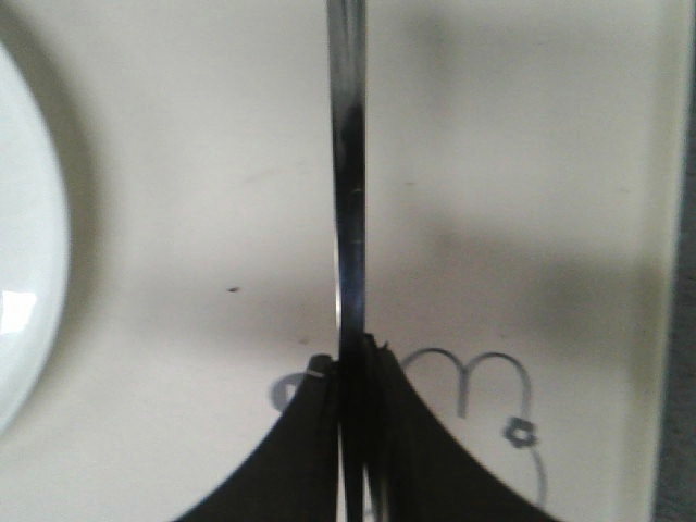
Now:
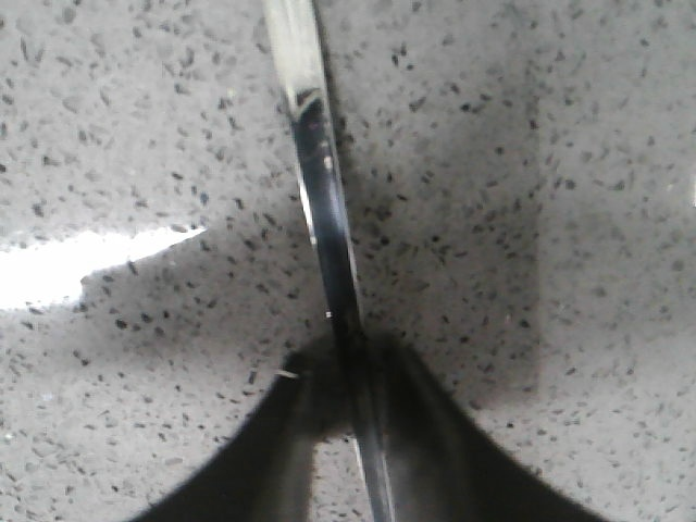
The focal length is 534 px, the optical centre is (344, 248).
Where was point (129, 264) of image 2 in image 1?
out of view
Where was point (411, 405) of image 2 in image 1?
on the gripper
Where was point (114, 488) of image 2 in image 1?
out of view
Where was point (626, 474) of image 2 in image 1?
out of view
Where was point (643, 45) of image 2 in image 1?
out of view
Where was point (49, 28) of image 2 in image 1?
out of view
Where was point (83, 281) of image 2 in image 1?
out of view
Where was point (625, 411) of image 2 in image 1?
out of view
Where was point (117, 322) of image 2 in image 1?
out of view
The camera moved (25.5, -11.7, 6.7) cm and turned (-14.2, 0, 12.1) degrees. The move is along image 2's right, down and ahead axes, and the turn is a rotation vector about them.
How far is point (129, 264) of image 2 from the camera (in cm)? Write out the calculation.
In image 1: out of view, so can't triangulate
Estimated depth ≈ 11.2 cm
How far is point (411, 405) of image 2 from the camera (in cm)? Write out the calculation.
In image 1: it moves with the camera, so can't triangulate
Estimated depth ≈ 9.6 cm
